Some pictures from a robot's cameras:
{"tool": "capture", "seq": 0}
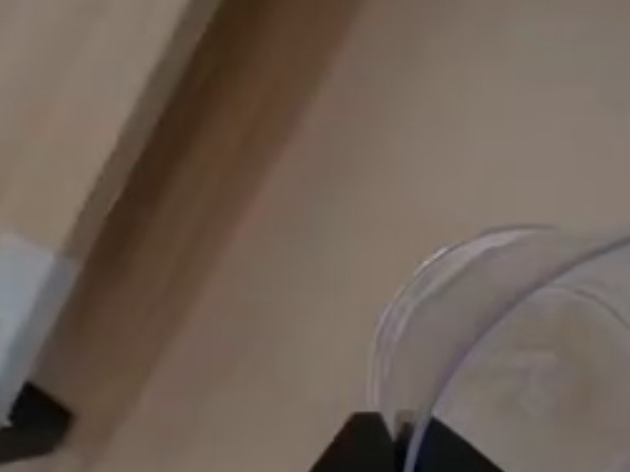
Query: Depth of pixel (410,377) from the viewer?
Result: About 19 cm
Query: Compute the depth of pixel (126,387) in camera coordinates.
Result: About 21 cm
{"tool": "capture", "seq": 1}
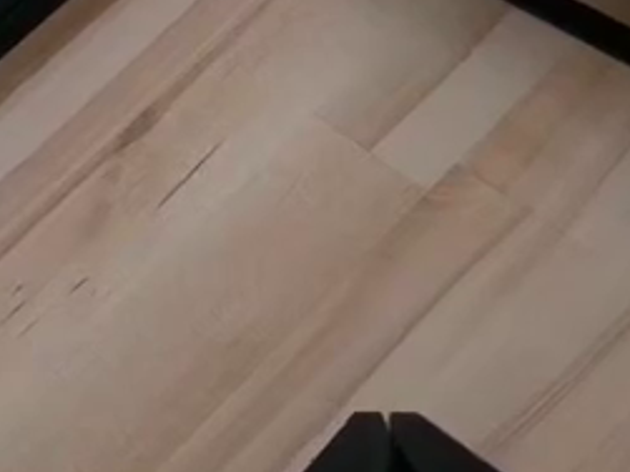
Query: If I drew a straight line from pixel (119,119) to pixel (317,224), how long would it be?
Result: About 8 cm
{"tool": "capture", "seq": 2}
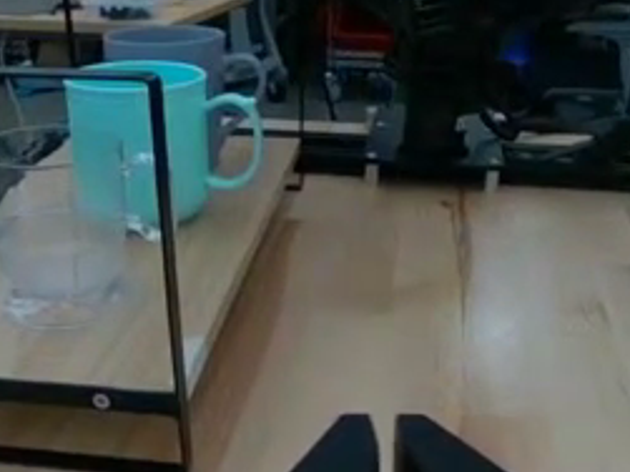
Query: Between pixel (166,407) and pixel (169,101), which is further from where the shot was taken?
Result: Pixel (169,101)
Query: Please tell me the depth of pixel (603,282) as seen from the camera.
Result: About 56 cm
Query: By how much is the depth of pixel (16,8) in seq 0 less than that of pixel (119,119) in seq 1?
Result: 11 cm
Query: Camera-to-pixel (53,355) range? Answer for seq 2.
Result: About 38 cm
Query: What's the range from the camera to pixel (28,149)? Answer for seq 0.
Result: About 17 cm
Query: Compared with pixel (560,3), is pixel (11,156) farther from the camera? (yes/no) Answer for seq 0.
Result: No
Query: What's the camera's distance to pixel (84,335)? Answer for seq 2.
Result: About 39 cm
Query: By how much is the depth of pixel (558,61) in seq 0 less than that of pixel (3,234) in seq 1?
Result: 6 cm
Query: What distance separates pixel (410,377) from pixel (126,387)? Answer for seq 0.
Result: About 8 cm
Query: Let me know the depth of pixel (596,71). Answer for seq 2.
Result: About 255 cm
